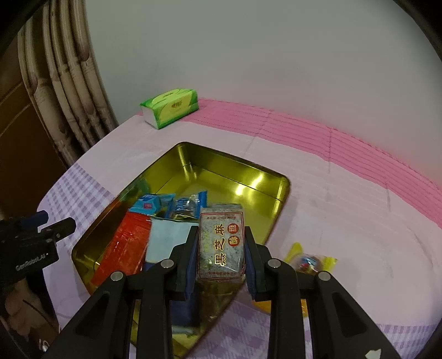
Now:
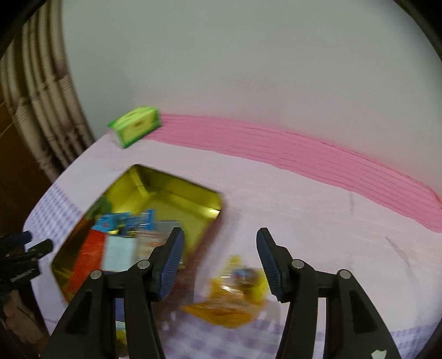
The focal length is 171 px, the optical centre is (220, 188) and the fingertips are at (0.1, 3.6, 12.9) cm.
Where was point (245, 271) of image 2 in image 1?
[310, 259]
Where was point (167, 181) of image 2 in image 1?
[217, 162]
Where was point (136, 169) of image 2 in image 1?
[183, 147]
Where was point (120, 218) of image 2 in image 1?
[163, 200]
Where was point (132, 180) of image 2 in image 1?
[179, 159]
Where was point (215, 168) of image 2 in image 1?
[265, 155]
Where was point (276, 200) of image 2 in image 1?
[327, 190]
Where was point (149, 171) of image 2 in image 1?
[199, 149]
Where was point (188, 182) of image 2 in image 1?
[244, 163]
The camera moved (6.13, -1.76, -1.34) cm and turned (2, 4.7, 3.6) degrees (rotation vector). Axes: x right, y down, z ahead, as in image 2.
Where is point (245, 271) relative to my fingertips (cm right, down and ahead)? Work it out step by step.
In image 1: (310, 259)
Lens distortion: too large to triangulate
Depth by eye ~ 17.1 cm
Right of the camera ~ 2.8 cm
Down from the camera ~ 9.2 cm
From the fingertips = (right, down, depth) - fingertips = (2.8, 9.2, 17.1) - (0.1, 3.6, 12.9) = (2.7, 5.6, 4.2) cm
Would the fingertips close on that exact spot? no
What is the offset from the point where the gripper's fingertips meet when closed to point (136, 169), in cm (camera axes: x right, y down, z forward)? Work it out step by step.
In image 1: (183, 147)
Lens distortion: too large to triangulate
Depth by eye ~ 27.0 cm
Right of the camera ~ -14.6 cm
Down from the camera ~ -3.3 cm
From the fingertips = (right, down, depth) - fingertips = (-14.6, -3.3, 27.0) - (0.1, 3.6, 12.9) = (-14.7, -6.9, 14.1) cm
Would the fingertips close on that exact spot? no
